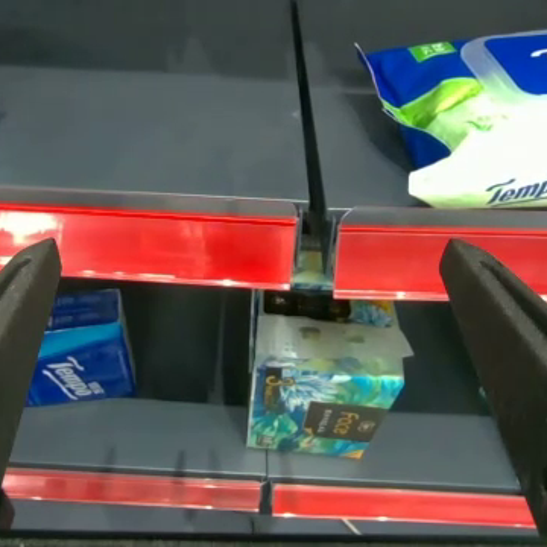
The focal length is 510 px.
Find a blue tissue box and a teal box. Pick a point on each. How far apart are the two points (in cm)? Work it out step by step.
Blue tissue box: at (84, 365), depth ≈ 56.4 cm
Teal box: at (327, 365), depth ≈ 44.8 cm
Offset in the image plane ≈ 24.5 cm
Depth offset = 56.4 - 44.8 = 11.6 cm
Distance = sqrt(offset in the image plane^2 + depth offset^2) = sqrt(24.5^2 + 11.6^2) = 27.1 cm
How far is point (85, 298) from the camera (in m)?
0.551
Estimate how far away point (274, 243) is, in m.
0.240
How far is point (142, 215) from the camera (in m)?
0.236
